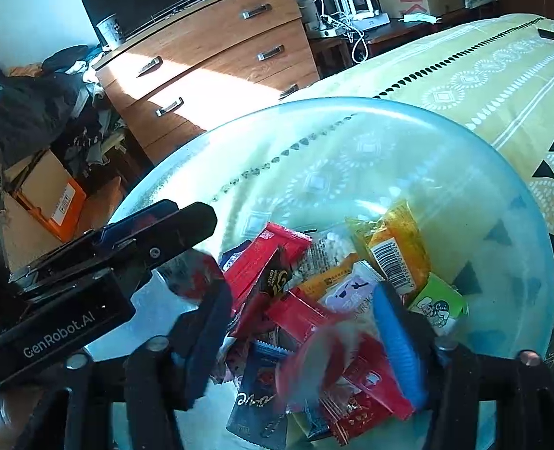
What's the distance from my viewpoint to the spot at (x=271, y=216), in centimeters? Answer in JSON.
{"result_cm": 36.0}
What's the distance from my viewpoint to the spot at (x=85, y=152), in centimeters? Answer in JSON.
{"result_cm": 92.8}
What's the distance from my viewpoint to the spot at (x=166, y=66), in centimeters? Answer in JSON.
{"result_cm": 84.0}
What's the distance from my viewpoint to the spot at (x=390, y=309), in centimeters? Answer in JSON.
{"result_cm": 9.2}
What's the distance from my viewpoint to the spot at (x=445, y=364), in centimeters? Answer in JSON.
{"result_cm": 6.2}
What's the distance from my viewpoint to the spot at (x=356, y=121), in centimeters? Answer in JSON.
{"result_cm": 27.9}
